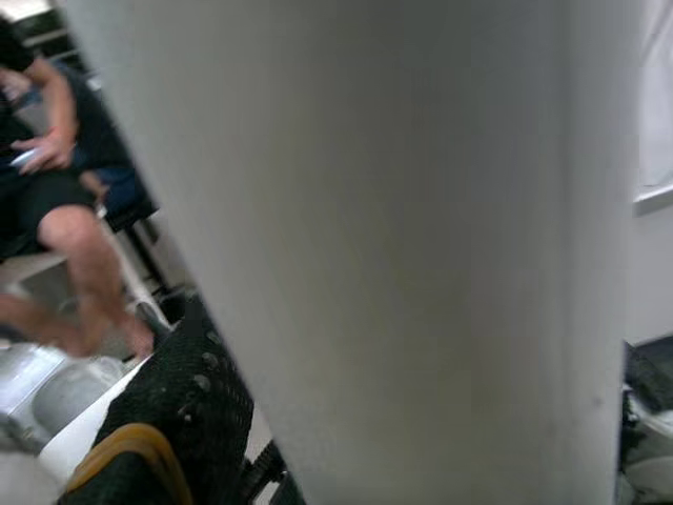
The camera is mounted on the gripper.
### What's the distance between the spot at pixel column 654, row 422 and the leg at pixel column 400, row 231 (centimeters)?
5.2cm.

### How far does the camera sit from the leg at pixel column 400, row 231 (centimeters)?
4.4cm.

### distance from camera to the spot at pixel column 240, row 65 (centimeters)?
4.0cm.

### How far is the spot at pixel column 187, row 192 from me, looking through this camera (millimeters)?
49mm.

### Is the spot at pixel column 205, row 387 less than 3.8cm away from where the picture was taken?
No.

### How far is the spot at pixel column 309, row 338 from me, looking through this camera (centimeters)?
5.1cm.

